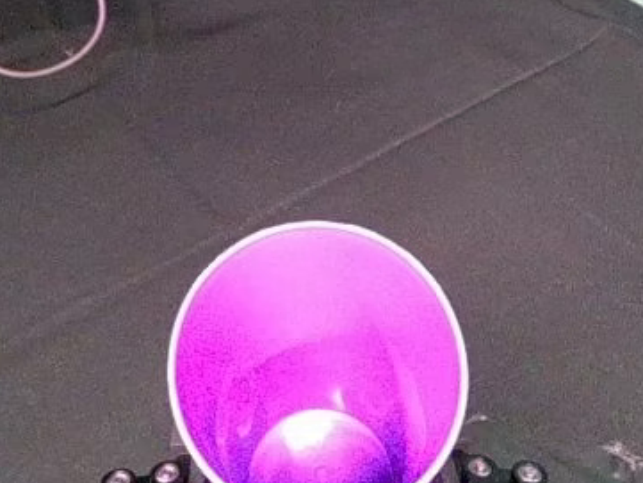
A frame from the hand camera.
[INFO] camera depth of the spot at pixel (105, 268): 0.33 m
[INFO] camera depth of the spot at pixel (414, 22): 0.47 m
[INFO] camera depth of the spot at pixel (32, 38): 0.44 m
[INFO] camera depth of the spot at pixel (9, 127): 0.39 m
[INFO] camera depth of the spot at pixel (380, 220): 0.36 m
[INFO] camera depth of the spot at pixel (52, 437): 0.28 m
